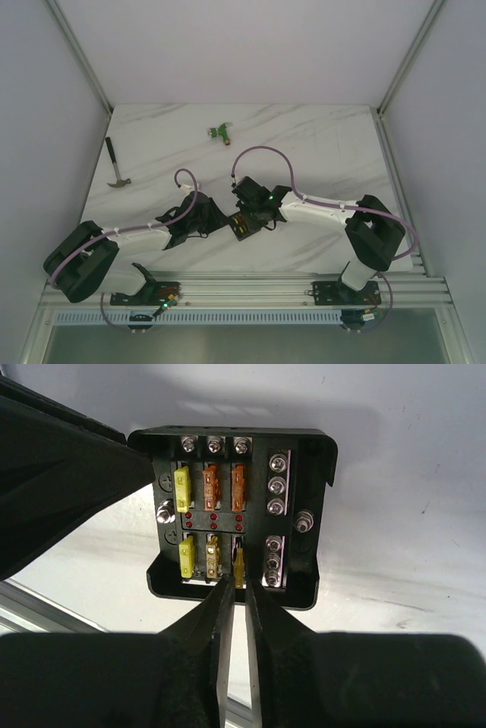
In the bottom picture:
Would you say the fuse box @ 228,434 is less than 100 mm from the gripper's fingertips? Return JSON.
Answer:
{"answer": true}
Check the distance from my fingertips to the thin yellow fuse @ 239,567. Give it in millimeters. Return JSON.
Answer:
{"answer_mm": 9}
